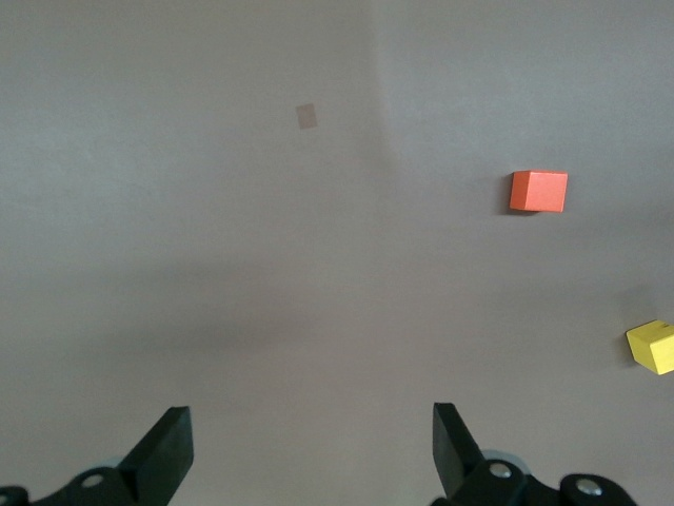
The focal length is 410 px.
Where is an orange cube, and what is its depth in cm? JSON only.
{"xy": [537, 191], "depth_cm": 50.1}
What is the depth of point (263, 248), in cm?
56.2
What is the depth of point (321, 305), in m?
0.576
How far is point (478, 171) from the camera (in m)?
0.545
